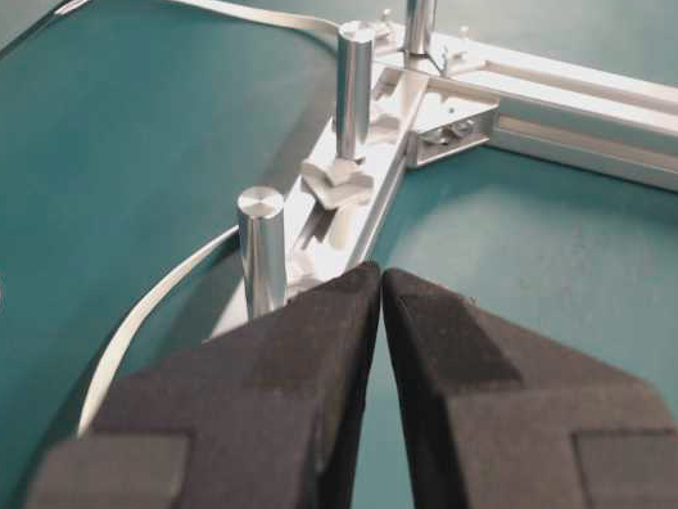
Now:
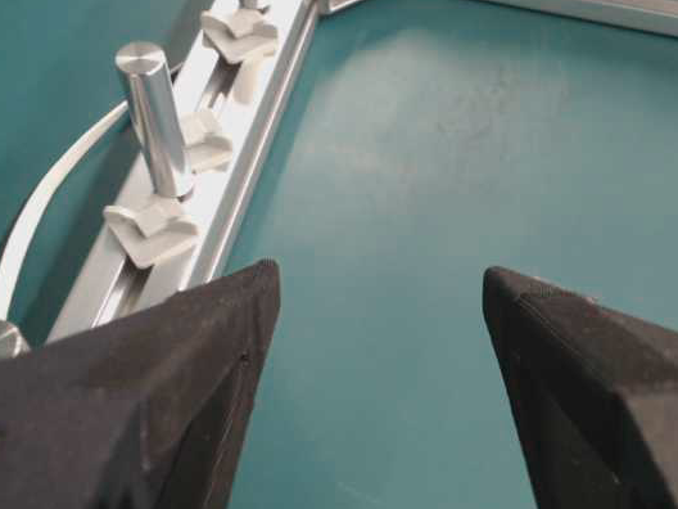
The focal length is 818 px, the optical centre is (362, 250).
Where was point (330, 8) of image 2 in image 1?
[417, 162]
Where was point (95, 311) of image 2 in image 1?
hidden
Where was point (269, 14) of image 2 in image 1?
[364, 165]
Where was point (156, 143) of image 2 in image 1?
[260, 278]
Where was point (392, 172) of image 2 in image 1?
hidden
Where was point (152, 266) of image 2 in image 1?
hidden
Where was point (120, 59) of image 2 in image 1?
[242, 202]
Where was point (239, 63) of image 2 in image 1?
[335, 209]
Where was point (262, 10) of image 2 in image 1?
[358, 161]
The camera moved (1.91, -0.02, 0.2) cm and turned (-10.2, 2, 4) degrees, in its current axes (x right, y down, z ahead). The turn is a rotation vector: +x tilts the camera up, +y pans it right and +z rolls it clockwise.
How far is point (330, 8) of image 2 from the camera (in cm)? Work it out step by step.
Same point in image 1: (417, 162)
Lens distortion: small
Without the rotation = (417, 162) rotated by (10.2, -2, -4) degrees = (378, 8)
Shift in x = 378 − 330 = 48 px
Pixels from centre = 378 − 362 = 16 px
Depth = (focal length × move right − pixels from centre × move ahead) / shift = (818 × 1.91 − 16 × 0.2) / 48 = (1562.38 − 3.2) / 48 = 1559.18 / 48 = 32.5 cm
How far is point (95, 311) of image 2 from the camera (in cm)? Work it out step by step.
Same point in image 1: hidden, so can't triangulate
Depth by eye ≈ 22.1 cm
